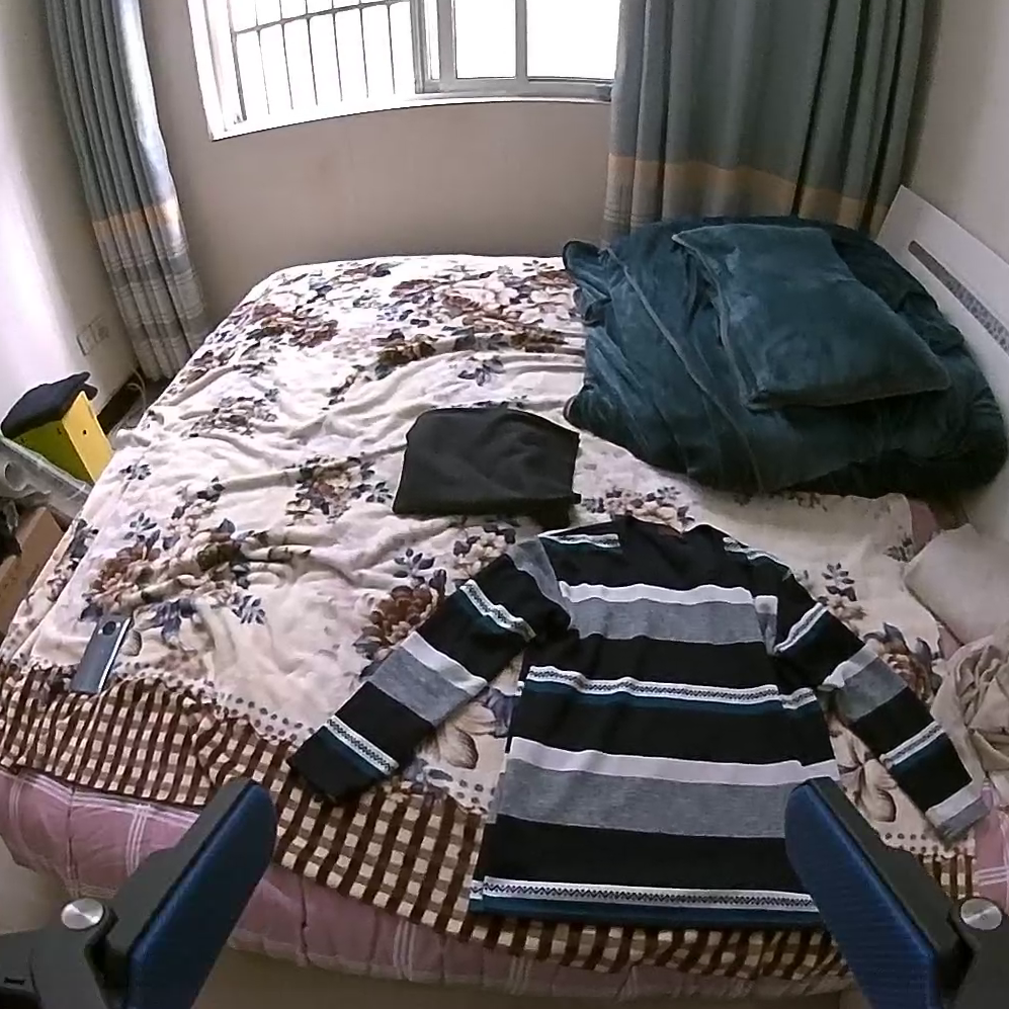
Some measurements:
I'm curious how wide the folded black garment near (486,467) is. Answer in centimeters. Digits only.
28.1

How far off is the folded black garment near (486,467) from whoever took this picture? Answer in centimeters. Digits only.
97.5

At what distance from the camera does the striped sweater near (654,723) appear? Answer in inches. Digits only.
28.6

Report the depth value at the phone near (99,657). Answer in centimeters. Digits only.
79.0

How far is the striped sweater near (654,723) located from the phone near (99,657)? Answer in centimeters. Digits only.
81.0

